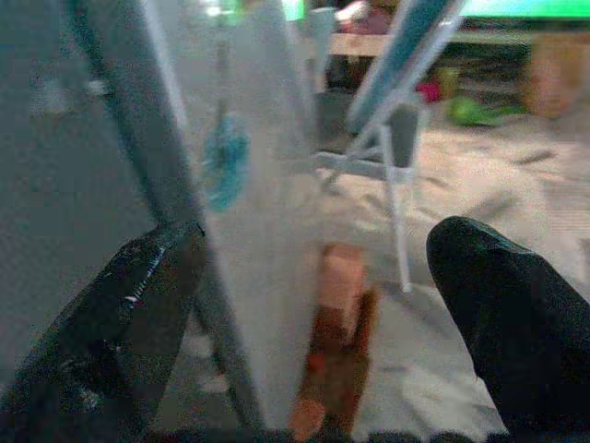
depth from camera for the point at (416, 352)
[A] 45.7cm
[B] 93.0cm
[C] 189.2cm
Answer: B
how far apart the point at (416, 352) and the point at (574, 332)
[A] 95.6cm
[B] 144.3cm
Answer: A
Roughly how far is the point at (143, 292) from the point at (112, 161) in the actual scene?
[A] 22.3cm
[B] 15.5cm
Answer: A
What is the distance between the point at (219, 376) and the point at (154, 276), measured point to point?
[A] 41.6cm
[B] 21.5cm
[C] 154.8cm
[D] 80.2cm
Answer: A
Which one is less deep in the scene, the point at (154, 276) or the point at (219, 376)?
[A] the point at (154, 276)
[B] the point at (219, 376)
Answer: A
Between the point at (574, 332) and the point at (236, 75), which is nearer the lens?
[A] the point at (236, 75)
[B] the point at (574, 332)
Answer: B
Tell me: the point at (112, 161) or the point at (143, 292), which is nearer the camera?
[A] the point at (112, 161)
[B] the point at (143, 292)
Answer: B
